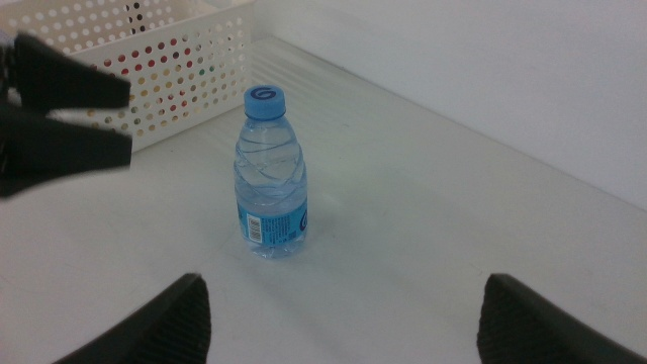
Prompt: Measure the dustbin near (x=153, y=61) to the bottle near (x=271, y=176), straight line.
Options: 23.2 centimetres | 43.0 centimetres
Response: 23.2 centimetres

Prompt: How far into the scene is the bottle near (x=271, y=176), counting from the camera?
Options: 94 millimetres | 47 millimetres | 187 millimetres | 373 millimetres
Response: 373 millimetres

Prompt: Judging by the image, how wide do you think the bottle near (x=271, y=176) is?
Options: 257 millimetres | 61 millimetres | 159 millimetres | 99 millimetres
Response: 61 millimetres

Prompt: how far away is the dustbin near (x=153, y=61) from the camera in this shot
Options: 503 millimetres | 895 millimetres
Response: 503 millimetres

